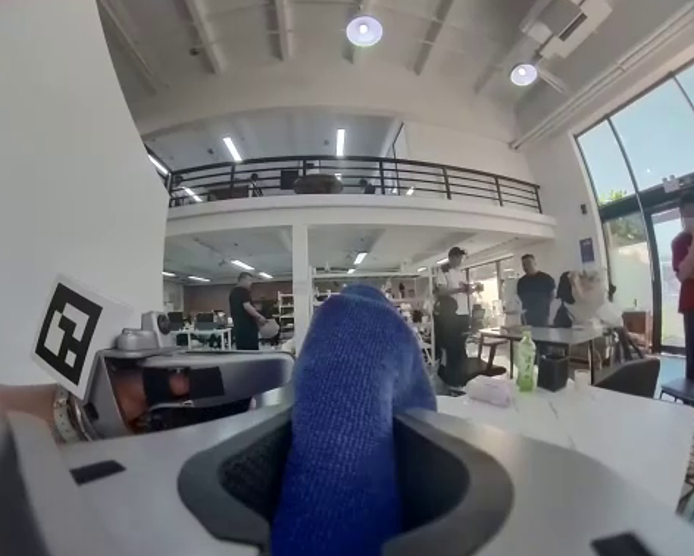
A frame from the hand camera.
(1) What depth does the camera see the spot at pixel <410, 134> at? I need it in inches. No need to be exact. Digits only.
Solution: 165
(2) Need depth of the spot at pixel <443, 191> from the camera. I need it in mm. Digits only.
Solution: 3893
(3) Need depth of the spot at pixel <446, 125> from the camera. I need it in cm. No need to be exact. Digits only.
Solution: 416
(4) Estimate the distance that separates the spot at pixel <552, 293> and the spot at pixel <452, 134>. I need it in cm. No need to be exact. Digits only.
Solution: 391
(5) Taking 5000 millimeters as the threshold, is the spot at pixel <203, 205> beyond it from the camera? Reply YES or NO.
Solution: NO
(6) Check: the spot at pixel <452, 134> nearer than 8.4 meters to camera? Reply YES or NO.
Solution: YES
